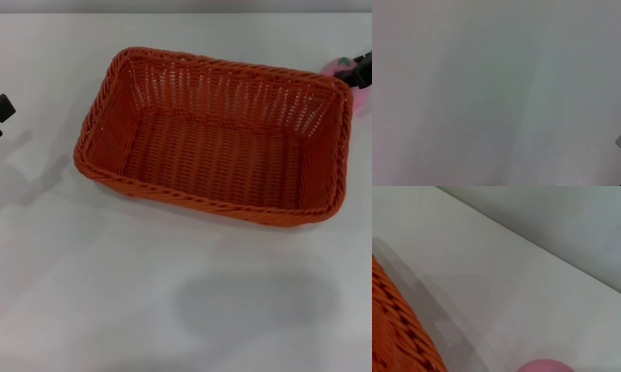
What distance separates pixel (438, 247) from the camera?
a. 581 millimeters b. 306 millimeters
b
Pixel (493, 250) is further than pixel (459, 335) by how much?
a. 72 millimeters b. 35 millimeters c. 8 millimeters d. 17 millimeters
a
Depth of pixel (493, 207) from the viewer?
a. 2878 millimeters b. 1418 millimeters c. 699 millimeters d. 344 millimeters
d
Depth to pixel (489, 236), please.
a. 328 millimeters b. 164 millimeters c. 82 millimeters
a
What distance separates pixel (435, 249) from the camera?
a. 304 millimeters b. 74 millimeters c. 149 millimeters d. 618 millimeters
a
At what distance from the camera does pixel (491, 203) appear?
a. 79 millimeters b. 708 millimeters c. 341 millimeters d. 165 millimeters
c
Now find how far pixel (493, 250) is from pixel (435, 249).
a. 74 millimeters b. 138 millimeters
a
